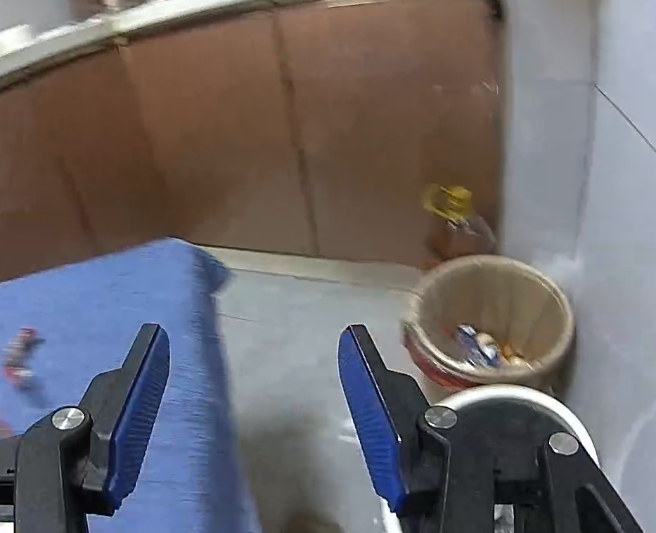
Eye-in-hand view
Q1. What depth does the camera see pixel (202, 238) at?
A1. 127.1 centimetres

Q2. Pixel (188, 528) nearer to the lens than pixel (279, 206)?
A2. yes

Q3. Based on this photo, what's the distance between pixel (188, 528) and pixel (470, 252)?
A3. 78.1 centimetres

Q4. Has pixel (44, 98) got more than 54 centimetres of space between it and the camera?
A4. yes

